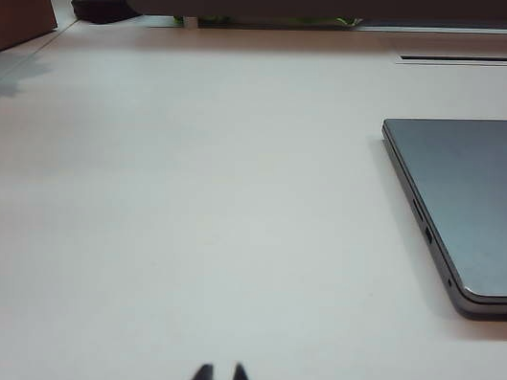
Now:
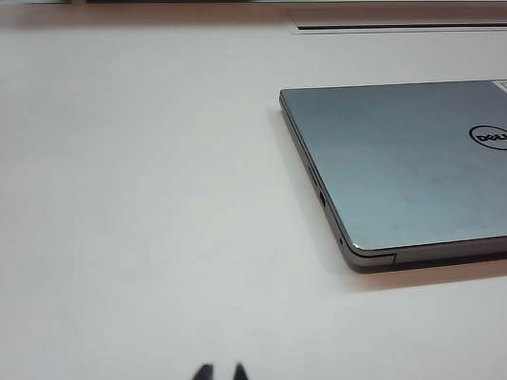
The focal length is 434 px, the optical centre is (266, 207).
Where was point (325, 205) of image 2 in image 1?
[431, 242]
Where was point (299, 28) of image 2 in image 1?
[401, 57]
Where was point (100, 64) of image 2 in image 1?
[208, 86]
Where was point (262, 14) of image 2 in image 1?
[363, 43]
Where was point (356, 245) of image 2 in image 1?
[468, 289]
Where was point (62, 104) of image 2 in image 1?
[174, 122]
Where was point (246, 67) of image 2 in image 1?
[347, 95]
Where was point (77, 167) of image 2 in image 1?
[185, 181]
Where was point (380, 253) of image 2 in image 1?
[496, 300]
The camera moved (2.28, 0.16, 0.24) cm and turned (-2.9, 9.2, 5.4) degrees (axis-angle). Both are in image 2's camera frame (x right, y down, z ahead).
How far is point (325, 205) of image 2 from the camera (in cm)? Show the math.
Same point in image 1: (431, 242)
Lens distortion: small
Without the rotation = (431, 242) rotated by (2.9, -9.2, -5.4) degrees = (356, 207)
Disparity in x = 356 − 325 = 31 px
Pixels from centre = 356 − 266 = 90 px
Depth = (focal length × move right − pixels from centre × move ahead) ÷ disparity = (434 × 2.28 − 90 × 0.24) ÷ 31 = (989.52 − 21.6) ÷ 31 = 967.92 ÷ 31 = 31.2 cm
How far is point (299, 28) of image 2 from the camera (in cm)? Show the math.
Same point in image 1: (401, 57)
Lens distortion: small
Without the rotation = (401, 57) rotated by (2.9, -9.2, -5.4) degrees = (314, 29)
Disparity in x = 314 − 299 = 15 px
Pixels from centre = 314 − 266 = 48 px
Depth = (focal length × move right − pixels from centre × move ahead) ÷ disparity = (434 × 2.28 − 48 × 0.24) ÷ 15 = (989.52 − 11.52) ÷ 15 = 978 ÷ 15 = 65.2 cm
